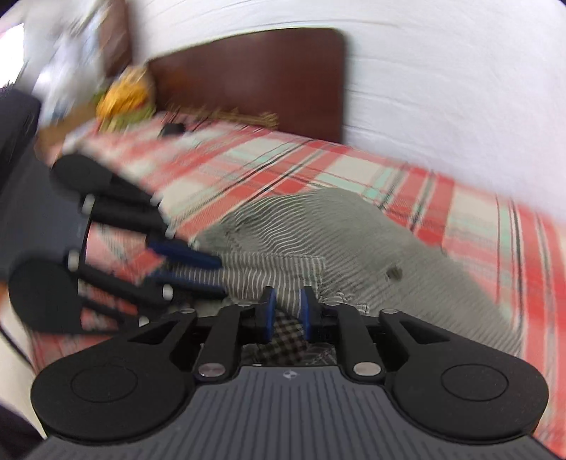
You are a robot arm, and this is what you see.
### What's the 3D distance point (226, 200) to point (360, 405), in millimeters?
~307 millimeters

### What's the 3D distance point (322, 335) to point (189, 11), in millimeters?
~1025 millimeters

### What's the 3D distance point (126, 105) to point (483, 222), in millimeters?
~1020 millimeters

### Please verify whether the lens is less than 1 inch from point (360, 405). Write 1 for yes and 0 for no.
0

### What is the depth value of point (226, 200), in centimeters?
~32.8 centimeters

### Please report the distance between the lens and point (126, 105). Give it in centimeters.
~70.5 centimeters

